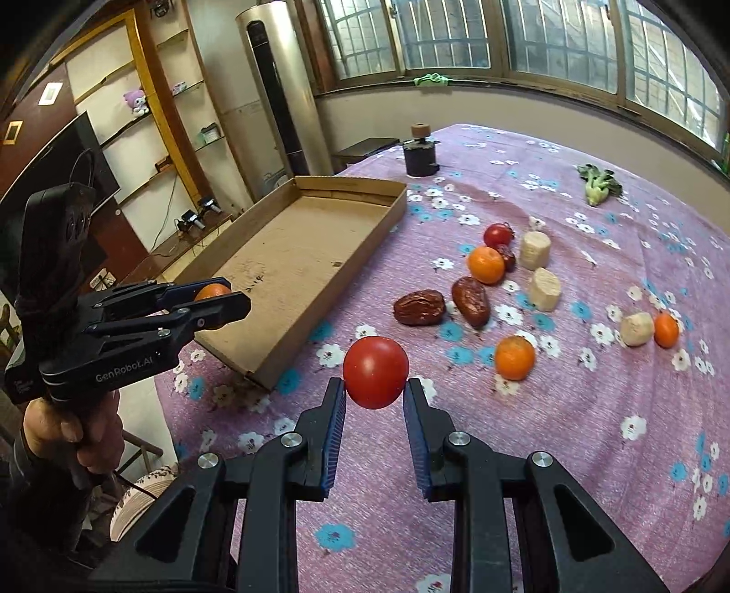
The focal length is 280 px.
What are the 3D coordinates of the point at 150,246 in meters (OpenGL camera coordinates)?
(-1.667, 0.513, -1.581)

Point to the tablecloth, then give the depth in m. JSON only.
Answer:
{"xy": [578, 433], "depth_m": 0.150}

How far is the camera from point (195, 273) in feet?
1.041

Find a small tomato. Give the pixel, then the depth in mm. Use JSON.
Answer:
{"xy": [497, 235], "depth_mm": 273}

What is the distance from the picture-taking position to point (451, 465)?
0.236 ft

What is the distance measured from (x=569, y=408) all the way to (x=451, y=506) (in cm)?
11.1

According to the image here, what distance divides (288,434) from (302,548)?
0.126 metres

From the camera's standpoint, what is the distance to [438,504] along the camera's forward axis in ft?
0.477

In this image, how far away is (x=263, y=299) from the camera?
11.48 inches

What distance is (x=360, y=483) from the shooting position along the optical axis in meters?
0.164

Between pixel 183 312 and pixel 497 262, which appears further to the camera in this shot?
pixel 497 262

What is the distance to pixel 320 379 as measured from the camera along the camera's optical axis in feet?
0.728

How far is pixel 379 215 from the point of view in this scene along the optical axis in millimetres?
369

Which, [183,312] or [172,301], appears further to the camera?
[172,301]

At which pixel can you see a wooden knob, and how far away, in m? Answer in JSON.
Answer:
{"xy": [420, 132], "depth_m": 0.398}

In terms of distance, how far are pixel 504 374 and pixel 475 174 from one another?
1.239 ft

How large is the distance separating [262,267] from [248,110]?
2.133 meters

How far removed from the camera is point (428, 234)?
0.327 meters

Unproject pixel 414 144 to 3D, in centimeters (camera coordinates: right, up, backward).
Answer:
(7.4, 29.8, -42.5)

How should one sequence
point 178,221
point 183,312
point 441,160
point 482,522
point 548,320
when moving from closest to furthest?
point 482,522
point 183,312
point 548,320
point 441,160
point 178,221
